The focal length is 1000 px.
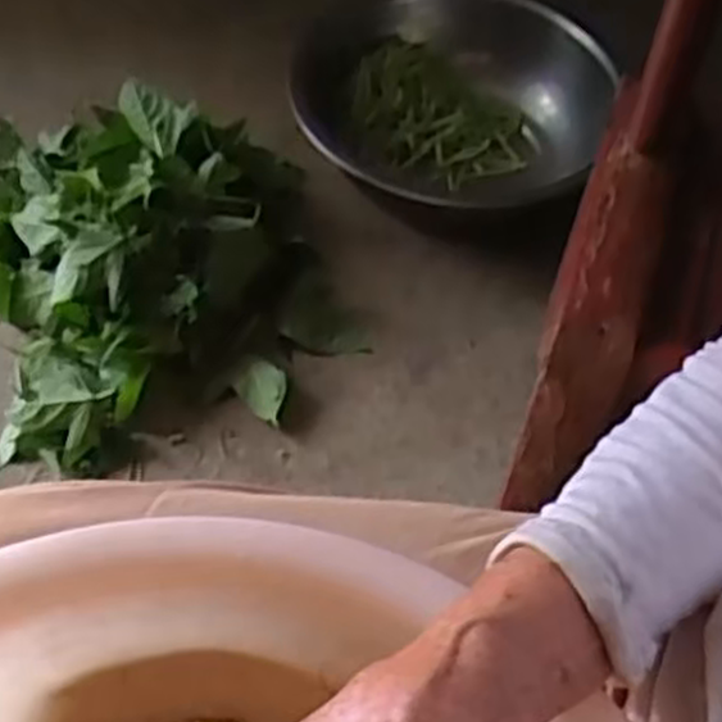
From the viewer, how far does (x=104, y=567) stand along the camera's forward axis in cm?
36.2

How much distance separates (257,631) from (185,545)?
2.08 inches

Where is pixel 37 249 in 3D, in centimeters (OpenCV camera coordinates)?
(-29.7, -10.2, 94.0)

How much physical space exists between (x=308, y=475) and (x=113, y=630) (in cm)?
46.8

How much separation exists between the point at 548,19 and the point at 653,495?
0.905 m

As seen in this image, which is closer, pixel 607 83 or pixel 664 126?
pixel 664 126

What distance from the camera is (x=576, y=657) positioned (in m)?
0.310

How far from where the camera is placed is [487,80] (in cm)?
113.1

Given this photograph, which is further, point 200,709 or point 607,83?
point 607,83

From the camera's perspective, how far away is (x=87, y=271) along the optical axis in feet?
2.830

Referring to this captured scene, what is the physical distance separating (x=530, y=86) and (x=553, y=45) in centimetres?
6.9

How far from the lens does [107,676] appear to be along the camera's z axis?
407 mm

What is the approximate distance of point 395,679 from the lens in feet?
0.918

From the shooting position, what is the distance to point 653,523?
33.2 cm

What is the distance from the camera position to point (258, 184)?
3.317 feet

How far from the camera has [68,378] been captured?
2.838 ft

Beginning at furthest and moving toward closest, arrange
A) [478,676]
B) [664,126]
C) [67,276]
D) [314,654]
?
[67,276]
[664,126]
[314,654]
[478,676]

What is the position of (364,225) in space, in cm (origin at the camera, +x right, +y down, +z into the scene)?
(0.5, -14.4, 106.8)

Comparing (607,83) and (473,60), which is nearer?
(607,83)

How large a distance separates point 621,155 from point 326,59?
52.5 cm

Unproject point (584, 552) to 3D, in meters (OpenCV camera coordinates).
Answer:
(0.072, 0.061, 0.317)

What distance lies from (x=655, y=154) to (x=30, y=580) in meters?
0.449

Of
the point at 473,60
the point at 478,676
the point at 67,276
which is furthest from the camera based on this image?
the point at 473,60
